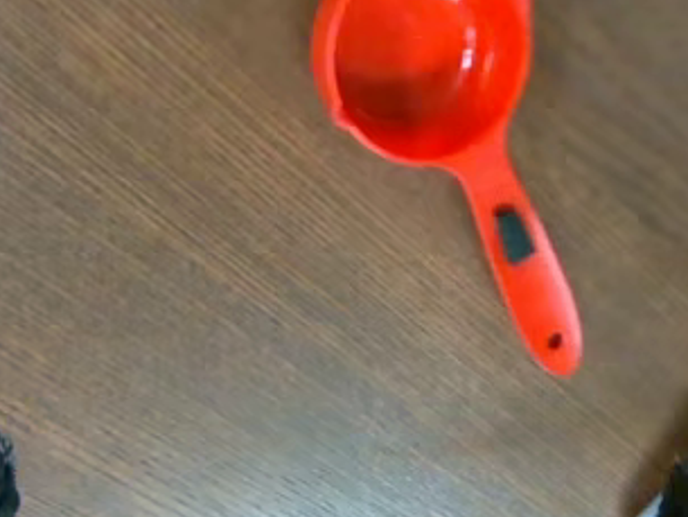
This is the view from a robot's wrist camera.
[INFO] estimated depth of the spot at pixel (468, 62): 21 cm
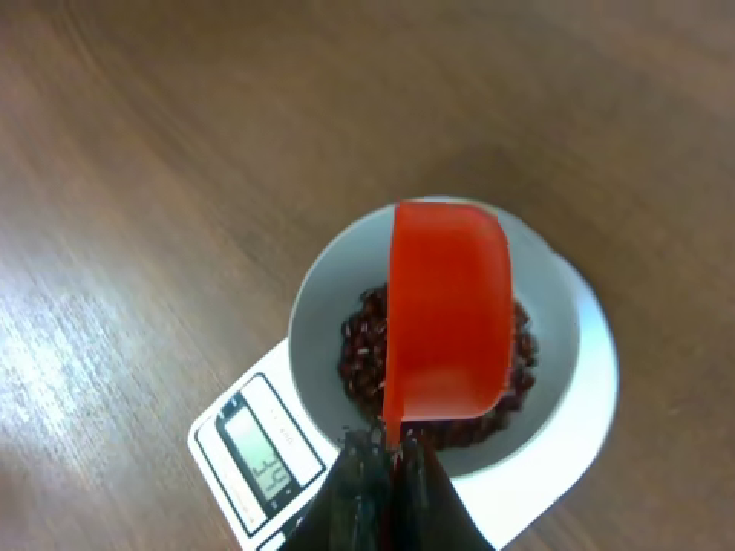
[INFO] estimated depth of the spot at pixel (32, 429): 34 cm
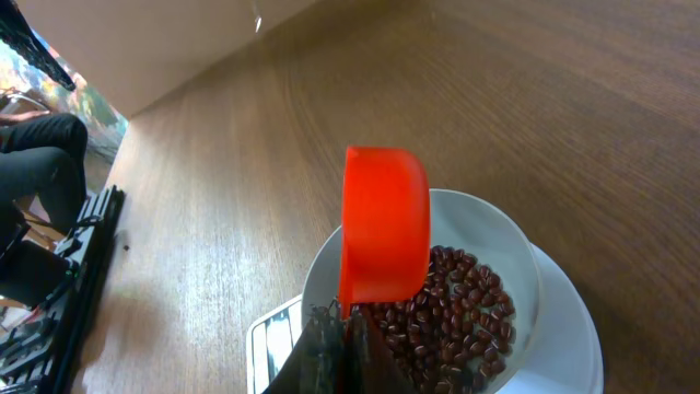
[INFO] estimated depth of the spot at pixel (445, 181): 32 cm
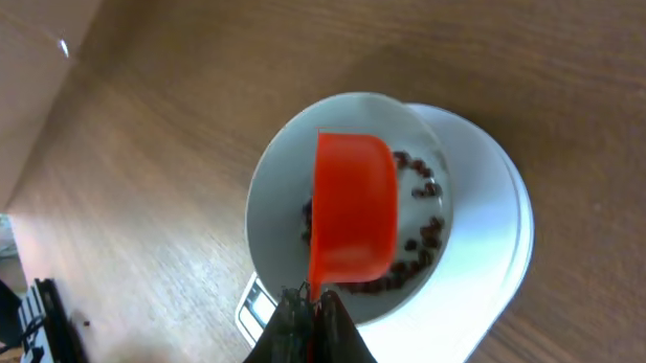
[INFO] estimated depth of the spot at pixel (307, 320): 7 cm
